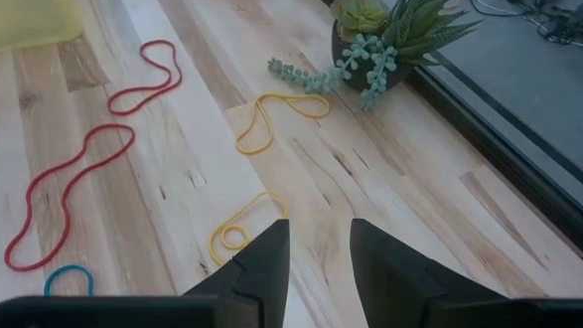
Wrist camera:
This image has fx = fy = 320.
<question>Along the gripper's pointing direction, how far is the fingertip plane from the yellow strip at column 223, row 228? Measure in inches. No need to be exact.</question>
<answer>5</answer>
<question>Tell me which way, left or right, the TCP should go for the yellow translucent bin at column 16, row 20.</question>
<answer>left</answer>
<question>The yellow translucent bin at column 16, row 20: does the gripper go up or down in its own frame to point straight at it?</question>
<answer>up</answer>
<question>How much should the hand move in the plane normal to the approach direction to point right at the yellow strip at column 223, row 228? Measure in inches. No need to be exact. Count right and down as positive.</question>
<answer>-3, 3</answer>
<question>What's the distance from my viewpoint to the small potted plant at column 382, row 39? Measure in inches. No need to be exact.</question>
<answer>12</answer>
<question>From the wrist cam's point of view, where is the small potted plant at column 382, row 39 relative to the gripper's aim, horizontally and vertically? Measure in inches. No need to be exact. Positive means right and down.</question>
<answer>3, -3</answer>
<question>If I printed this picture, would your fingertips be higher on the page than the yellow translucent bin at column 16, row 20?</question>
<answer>no</answer>
